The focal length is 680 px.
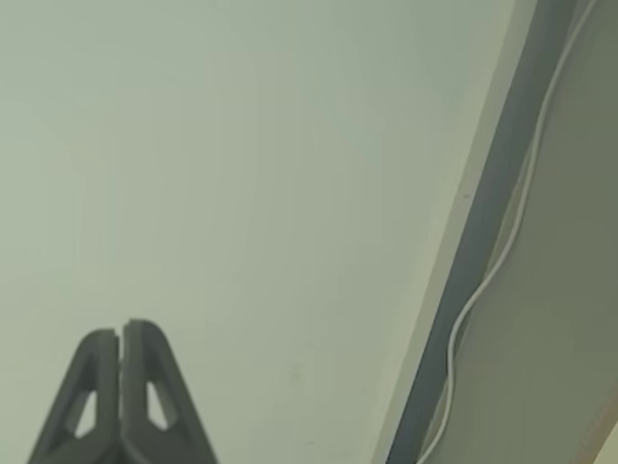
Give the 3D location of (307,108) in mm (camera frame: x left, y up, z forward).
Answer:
(6, 129, 746)

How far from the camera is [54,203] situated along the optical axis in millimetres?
690

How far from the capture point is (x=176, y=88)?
686mm

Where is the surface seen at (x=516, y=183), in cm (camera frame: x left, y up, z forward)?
(-22.0, 5.1, 85.3)

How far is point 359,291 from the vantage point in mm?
872

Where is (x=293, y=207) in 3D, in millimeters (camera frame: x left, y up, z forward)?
(20, 28, 791)

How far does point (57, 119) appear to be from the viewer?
2.148ft

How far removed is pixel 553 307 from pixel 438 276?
0.452 ft

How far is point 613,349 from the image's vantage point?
71.3 centimetres

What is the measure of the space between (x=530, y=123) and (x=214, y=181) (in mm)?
344

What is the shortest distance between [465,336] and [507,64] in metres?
0.333

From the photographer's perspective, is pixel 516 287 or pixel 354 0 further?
pixel 516 287

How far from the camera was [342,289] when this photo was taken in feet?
2.832

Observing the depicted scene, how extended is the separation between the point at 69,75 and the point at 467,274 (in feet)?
1.727

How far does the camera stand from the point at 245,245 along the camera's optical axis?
79.0 centimetres

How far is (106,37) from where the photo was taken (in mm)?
640

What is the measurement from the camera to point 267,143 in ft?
2.450

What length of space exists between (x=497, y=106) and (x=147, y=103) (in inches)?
14.67

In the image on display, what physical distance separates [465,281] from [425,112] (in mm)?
224
